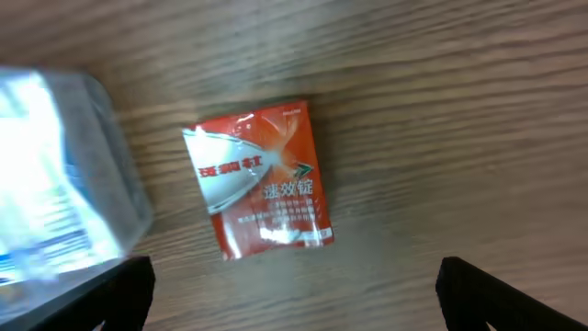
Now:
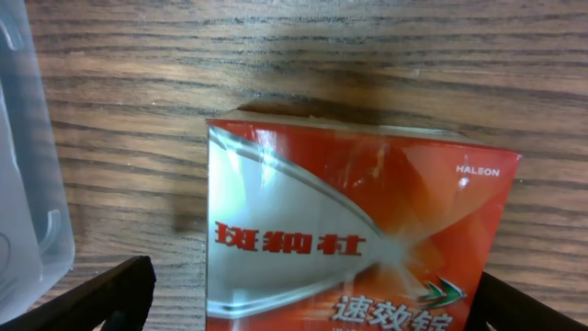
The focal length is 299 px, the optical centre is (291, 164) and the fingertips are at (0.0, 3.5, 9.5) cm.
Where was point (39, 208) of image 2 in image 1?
[130, 192]
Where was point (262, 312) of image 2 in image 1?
[232, 204]
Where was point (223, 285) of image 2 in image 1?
[210, 196]
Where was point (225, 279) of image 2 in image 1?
[210, 193]
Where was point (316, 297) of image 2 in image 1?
[252, 190]
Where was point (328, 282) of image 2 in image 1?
[254, 181]
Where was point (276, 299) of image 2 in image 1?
[235, 195]
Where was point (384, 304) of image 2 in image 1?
[283, 184]
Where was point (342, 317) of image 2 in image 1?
[268, 197]
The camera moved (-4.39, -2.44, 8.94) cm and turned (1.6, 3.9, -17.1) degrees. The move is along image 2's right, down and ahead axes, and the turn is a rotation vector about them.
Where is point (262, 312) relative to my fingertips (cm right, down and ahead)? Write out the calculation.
Same point in image 1: (232, 204)
Lens distortion: small
Without the rotation = (232, 204) rotated by (-1.6, -3.9, 17.1) degrees = (200, 191)
Parallax in y = 191 − 312 = -121 px
Pixels from centre = 191 − 164 = 27 px
Depth = (focal length × move down − pixels from centre × move ahead) ÷ parallax = (299 × (-2.44) − 27 × 8.94) ÷ (-121) = (-729.56 − 241.38) ÷ (-121) = -970.94 ÷ (-121) = 8.0 cm
Right of the camera = (x − centre x) × depth ÷ focal length = (262 − 291) × 8.0 ÷ 299 = -0.8 cm
Down from the camera = (y − centre y) × depth ÷ focal length = (312 − 164) × 8.0 ÷ 299 = 4.0 cm
From the fingertips = (right, down, depth) − fingertips = (-0.8, 4.0, 8.0) − (0.0, 3.5, 9.5) = (-0.8, 0.5, -1.5) cm
Between the fingers? yes
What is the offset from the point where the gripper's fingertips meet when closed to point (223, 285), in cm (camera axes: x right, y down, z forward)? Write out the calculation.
Same point in image 1: (210, 196)
Lens distortion: small
Without the rotation = (210, 196) rotated by (-1.6, -3.9, 17.1) degrees = (181, 176)
Parallax in y = 176 − 285 = -109 px
Pixels from centre = 176 − 164 = 12 px
Depth = (focal length × move down − pixels from centre × move ahead) ÷ parallax = (299 × (-2.44) − 12 × 8.94) ÷ (-109) = (-729.56 − 107.28) ÷ (-109) = -836.84 ÷ (-109) = 7.7 cm
Right of the camera = (x − centre x) × depth ÷ focal length = (223 − 291) × 7.7 ÷ 299 = -1.8 cm
Down from the camera = (y − centre y) × depth ÷ focal length = (285 − 164) × 7.7 ÷ 299 = 3.1 cm
From the fingertips = (right, down, depth) − fingertips = (-1.8, 3.1, 7.7) − (0.0, 3.5, 9.5) = (-1.8, -0.4, -1.8) cm
Between the fingers? maybe
